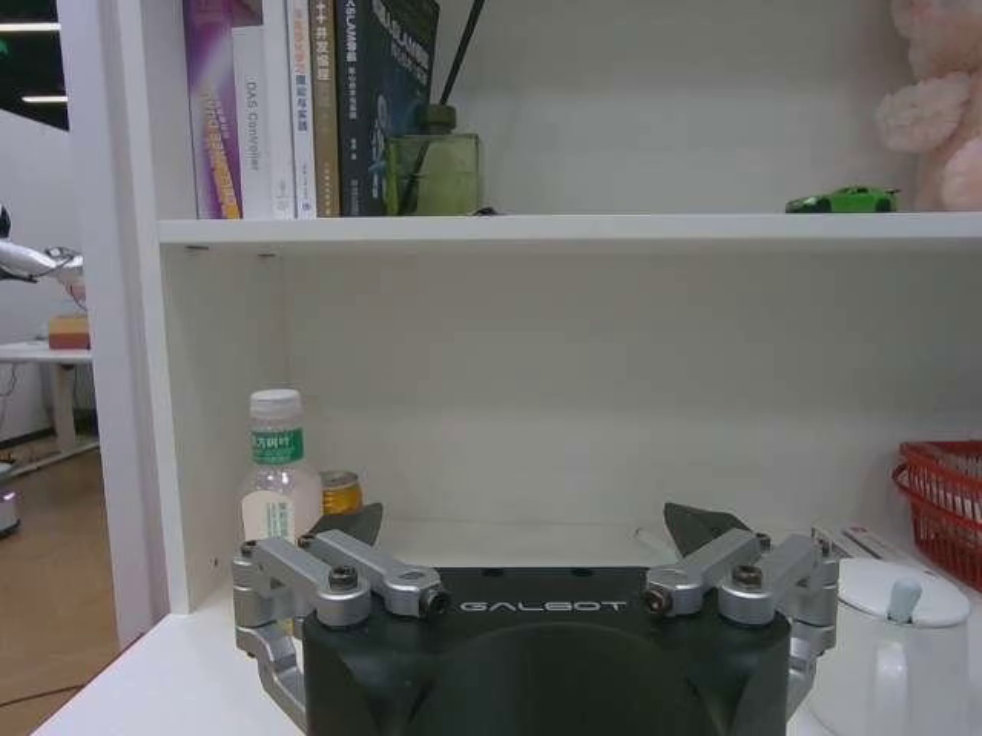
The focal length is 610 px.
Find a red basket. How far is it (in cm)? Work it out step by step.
Pixel: (939, 476)
Endpoints: (937, 443), (937, 561)
Size in pixels = 561 - 443 = 118 px
True size ≈ 12.5 cm
Depth = focal length · true size / size in pixels = 610 · 12.5 / 118 = 64.6 cm
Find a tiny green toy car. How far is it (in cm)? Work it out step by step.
Pixel: (853, 200)
Endpoints: (794, 199), (896, 199)
Size in pixels = 896 - 794 = 102 px
True size ≈ 7.7 cm
Depth = focal length · true size / size in pixels = 610 · 7.7 / 102 = 46.0 cm
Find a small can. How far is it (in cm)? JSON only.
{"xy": [342, 486], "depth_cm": 62.2}
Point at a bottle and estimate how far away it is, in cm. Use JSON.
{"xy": [281, 491], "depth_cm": 48.9}
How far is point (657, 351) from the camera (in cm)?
70.6
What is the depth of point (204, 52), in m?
0.519
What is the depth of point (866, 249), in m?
0.561
